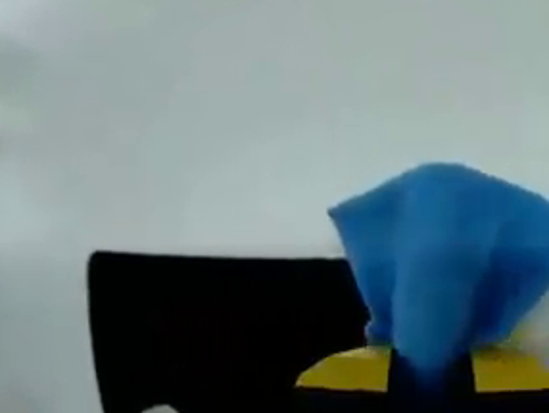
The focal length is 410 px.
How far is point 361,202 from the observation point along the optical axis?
11.5 cm

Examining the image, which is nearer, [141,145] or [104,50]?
[141,145]

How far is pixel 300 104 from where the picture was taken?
0.167 metres

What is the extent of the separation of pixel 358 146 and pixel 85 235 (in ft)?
0.626

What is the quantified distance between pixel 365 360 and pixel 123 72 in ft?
0.758

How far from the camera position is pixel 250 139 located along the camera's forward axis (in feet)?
0.586

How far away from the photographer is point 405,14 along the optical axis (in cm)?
14.5

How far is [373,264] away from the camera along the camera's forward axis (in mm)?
110

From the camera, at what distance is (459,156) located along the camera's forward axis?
0.423ft

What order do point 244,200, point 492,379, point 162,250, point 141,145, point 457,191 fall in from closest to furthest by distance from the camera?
point 492,379
point 457,191
point 244,200
point 162,250
point 141,145

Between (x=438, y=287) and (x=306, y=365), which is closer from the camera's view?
(x=438, y=287)

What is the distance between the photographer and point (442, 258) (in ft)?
0.306

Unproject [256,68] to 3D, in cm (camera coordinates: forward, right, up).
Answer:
(18.2, -1.1, 6.3)

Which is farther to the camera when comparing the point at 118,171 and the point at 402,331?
the point at 118,171

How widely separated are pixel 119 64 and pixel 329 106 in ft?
0.551

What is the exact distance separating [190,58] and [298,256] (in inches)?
4.88

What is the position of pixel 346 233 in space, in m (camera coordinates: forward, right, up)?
(0.117, 0.021, -0.008)

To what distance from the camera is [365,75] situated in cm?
15.2

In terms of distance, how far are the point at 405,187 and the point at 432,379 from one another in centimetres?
5.1

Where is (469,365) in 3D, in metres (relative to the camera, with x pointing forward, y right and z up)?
(0.086, 0.045, -0.041)

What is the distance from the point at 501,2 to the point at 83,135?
0.266m

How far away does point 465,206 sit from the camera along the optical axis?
9.5 centimetres

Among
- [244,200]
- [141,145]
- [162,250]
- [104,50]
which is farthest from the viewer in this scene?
[104,50]
